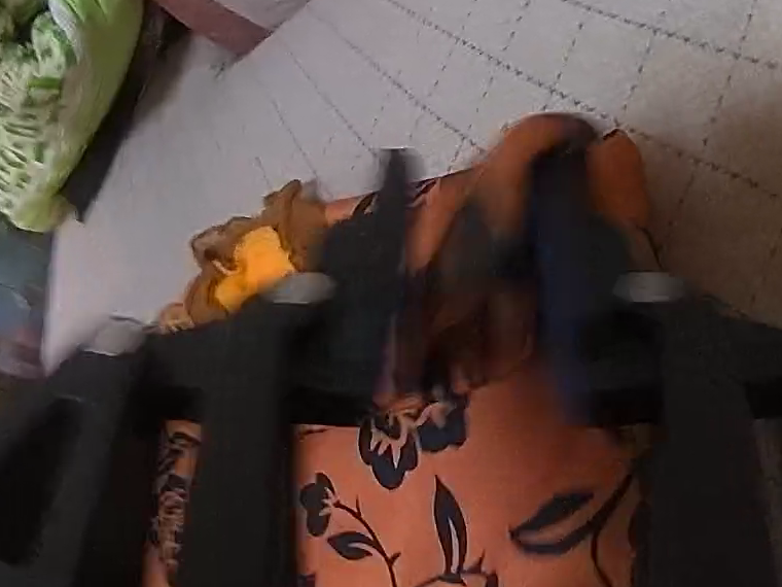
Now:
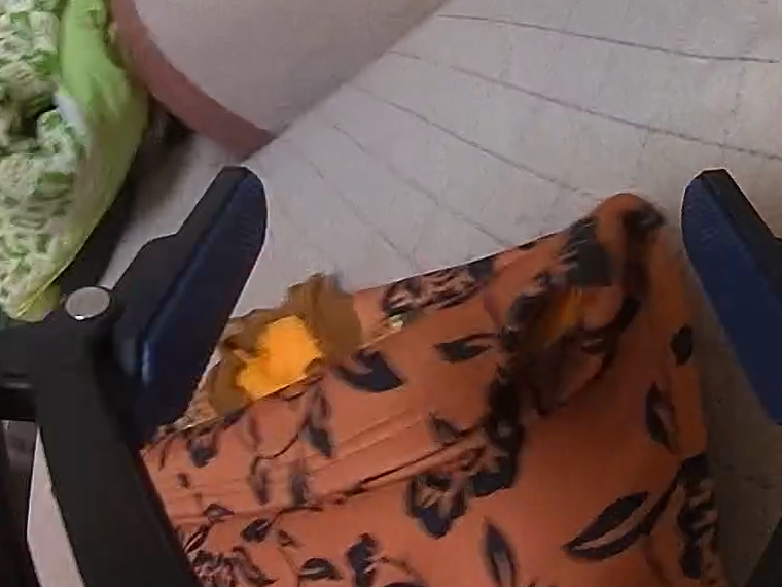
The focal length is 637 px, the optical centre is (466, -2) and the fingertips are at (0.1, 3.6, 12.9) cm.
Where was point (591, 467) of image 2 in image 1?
[539, 443]
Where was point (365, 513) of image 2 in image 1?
[322, 451]
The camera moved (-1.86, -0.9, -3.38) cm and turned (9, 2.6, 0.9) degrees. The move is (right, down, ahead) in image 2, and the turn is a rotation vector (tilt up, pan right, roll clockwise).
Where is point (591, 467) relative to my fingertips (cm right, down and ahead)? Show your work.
In image 1: (539, 443)
Lens distortion: too large to triangulate
Depth by eye: about 14.4 cm
Right of the camera: about 3.6 cm
Down from the camera: about 13.5 cm
Offset = (right, down, depth) - fingertips = (3.6, 13.5, 14.4) - (0.1, 3.6, 12.9) = (3.5, 9.9, 1.5) cm
Is that point where the fingertips would close? no
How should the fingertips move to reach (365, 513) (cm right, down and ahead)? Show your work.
In image 1: (322, 451)
Lens distortion: too large to triangulate
Depth by eye: about 19.4 cm
Right of the camera: about -4.1 cm
Down from the camera: about 21.1 cm
Offset = (right, down, depth) - fingertips = (-4.1, 21.1, 19.4) - (0.1, 3.6, 12.9) = (-4.2, 17.5, 6.5) cm
Is that point where the fingertips would close? no
